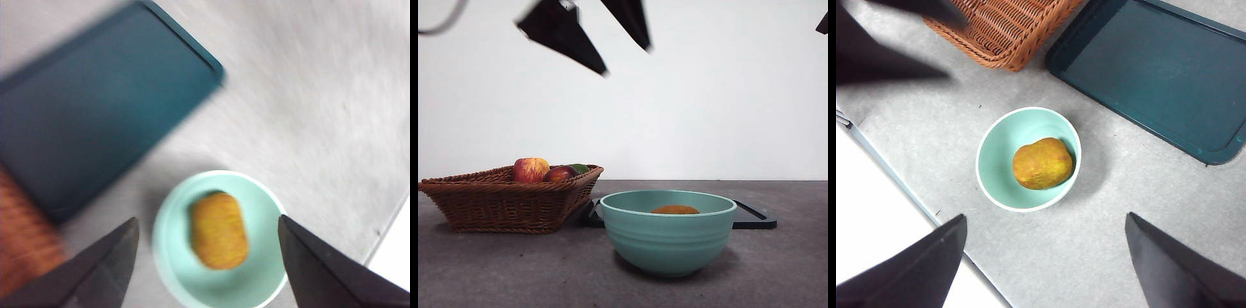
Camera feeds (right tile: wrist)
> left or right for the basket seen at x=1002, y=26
Left, that's it.
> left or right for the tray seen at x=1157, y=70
Right, that's it.
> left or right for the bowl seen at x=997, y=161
Left, that's it.
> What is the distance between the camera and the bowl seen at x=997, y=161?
Close to 35.4 cm.
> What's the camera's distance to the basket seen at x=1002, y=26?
That's 45.0 cm.
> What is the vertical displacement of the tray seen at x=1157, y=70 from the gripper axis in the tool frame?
3.8 cm up relative to the gripper axis.
